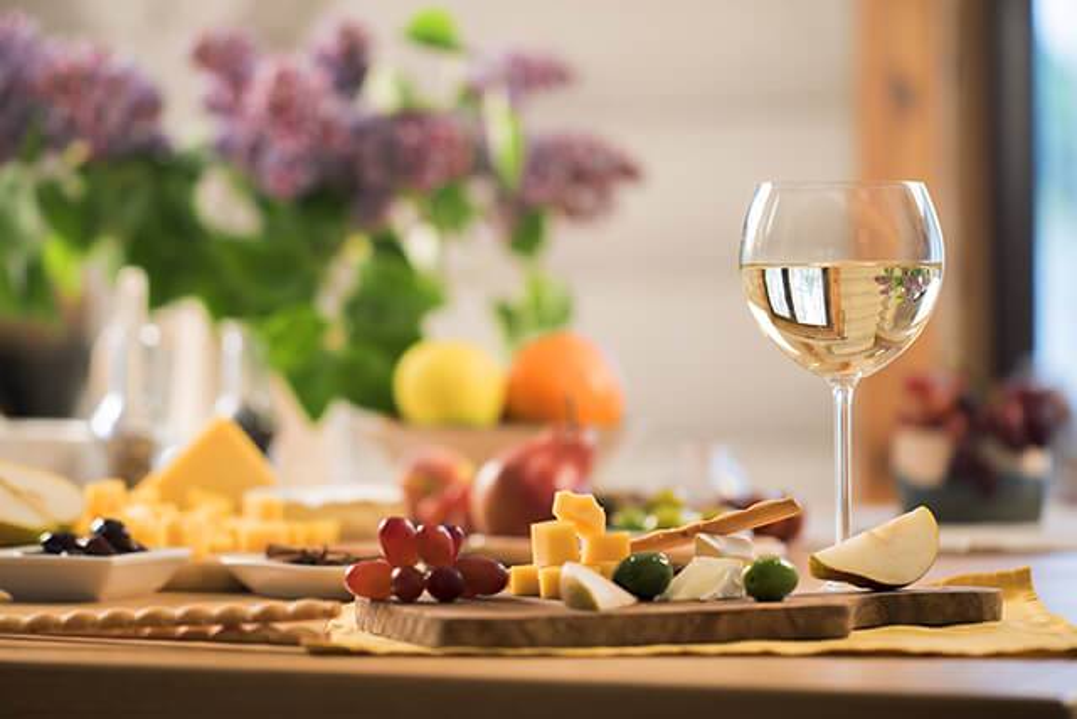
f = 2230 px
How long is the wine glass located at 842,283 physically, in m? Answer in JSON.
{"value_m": 0.19}
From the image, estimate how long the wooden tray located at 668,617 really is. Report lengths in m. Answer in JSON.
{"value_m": 0.31}
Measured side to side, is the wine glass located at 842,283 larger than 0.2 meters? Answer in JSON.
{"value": false}
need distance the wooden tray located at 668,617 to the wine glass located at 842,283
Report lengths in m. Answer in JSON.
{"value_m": 0.21}
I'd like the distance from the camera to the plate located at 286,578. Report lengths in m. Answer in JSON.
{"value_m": 1.22}
